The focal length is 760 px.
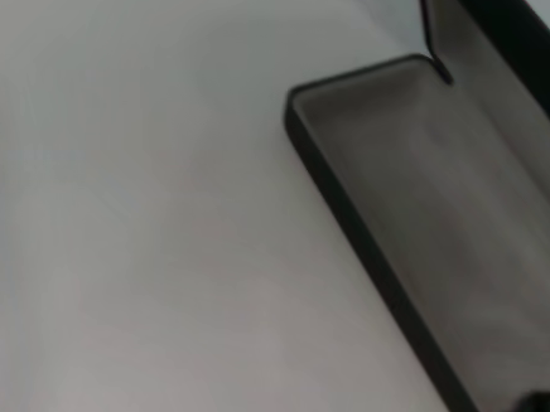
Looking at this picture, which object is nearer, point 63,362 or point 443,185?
point 63,362

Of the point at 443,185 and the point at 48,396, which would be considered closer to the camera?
the point at 48,396

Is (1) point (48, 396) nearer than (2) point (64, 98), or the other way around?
(1) point (48, 396)

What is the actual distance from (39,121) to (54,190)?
0.096ft

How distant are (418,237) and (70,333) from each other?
11.7 cm

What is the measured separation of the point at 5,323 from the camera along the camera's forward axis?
0.22 metres

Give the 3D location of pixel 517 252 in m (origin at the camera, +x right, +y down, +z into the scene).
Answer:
(0.082, 0.016, 0.263)

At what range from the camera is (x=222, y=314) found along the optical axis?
23.8cm

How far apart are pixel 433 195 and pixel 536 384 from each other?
0.07 m

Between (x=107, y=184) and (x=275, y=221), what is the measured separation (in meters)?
0.06

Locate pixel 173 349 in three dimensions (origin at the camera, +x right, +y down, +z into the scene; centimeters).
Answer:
(-3.1, 4.3, 22.9)

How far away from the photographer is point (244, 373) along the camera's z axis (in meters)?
0.23

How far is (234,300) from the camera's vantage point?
0.24m

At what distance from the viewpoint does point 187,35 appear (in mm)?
296

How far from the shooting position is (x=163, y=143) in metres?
0.27

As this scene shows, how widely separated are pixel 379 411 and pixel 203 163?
0.10 metres

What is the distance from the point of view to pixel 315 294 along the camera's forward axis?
24.7 cm

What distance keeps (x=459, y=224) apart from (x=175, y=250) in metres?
0.10

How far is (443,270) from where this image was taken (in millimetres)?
255

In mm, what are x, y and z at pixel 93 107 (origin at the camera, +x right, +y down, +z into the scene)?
(-64, -35, 270)

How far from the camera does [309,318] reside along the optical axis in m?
0.24
